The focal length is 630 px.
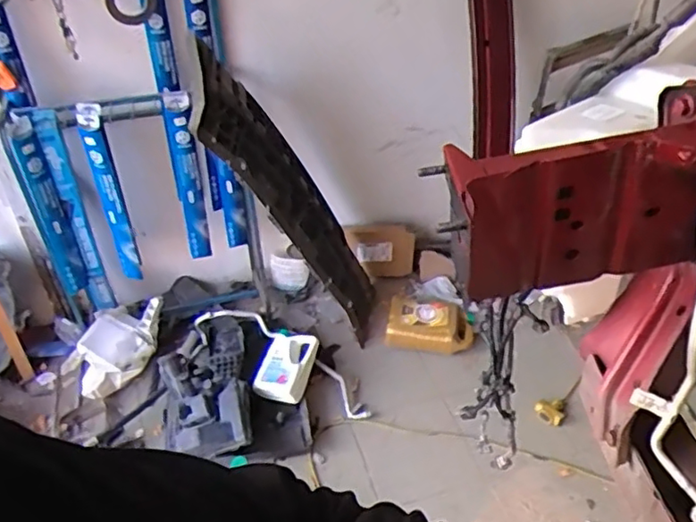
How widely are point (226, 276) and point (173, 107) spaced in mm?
721

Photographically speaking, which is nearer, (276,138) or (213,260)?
(276,138)

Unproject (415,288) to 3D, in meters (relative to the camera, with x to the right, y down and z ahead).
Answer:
(0.238, 0.097, 2.239)

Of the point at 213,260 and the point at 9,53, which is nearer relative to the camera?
the point at 9,53

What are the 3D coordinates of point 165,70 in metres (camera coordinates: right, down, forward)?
(-0.464, -0.486, 1.607)

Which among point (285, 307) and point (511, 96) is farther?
point (285, 307)

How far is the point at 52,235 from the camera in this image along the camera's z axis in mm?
1670

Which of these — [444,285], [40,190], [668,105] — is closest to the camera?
[668,105]

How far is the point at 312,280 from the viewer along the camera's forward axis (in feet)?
7.121

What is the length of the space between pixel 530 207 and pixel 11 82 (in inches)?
55.82

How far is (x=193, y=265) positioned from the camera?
204.8 centimetres

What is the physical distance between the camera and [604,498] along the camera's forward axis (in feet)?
5.511

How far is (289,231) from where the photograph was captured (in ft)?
5.547

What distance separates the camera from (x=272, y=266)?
217.8 centimetres

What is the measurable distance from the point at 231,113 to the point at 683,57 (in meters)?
1.028

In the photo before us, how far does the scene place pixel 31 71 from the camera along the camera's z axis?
1489 millimetres

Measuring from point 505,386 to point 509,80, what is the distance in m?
1.199

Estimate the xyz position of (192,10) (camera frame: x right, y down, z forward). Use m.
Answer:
(-0.371, -0.598, 1.505)

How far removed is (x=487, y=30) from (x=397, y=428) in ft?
3.917

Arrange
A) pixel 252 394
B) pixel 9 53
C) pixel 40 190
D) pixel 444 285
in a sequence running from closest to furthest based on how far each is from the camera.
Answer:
1. pixel 9 53
2. pixel 40 190
3. pixel 252 394
4. pixel 444 285

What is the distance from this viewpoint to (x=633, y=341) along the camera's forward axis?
620mm

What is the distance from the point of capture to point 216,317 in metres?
1.965

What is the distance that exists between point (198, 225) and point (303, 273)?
1.432 feet
